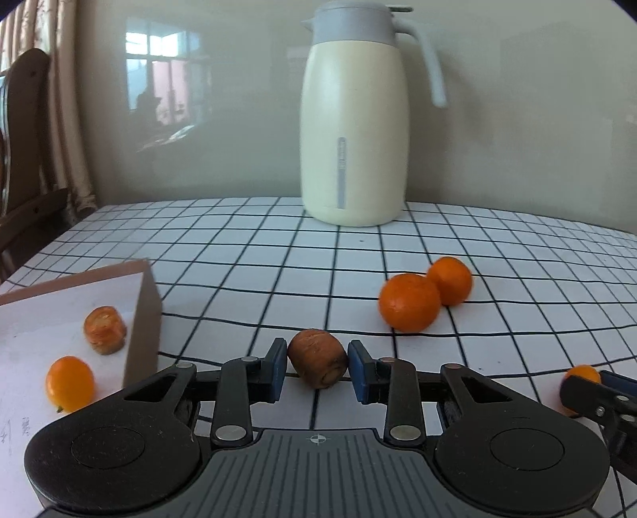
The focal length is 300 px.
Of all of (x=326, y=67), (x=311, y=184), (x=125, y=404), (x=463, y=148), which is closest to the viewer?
(x=125, y=404)

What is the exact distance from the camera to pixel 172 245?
31.4 cm

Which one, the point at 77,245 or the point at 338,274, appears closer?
the point at 338,274

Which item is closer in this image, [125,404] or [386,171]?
[125,404]

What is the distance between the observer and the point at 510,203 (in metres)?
0.422

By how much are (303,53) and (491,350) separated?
1.442ft

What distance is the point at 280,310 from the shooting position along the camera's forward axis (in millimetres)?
220

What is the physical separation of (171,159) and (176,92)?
0.406ft

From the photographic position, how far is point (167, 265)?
27.8 centimetres

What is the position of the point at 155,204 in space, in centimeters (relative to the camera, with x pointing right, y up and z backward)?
(-27.8, 12.1, -44.5)

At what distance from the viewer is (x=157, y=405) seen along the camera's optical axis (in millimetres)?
65

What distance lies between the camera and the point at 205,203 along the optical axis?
0.433 m

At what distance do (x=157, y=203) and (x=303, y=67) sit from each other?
32.7cm

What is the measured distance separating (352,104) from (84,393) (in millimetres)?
332

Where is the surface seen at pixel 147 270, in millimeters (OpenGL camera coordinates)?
(-124, 3, -191)

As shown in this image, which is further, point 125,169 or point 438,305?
point 125,169

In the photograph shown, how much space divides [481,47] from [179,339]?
53.5cm

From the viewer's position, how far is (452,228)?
0.343m

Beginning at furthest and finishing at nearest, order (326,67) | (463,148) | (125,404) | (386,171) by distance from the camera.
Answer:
(463,148) > (386,171) > (326,67) > (125,404)

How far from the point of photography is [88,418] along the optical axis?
53 mm

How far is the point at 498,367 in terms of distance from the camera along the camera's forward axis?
0.163 m

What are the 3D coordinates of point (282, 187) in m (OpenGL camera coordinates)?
(-0.058, 0.141, -0.462)

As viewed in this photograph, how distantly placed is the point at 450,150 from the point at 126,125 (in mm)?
575
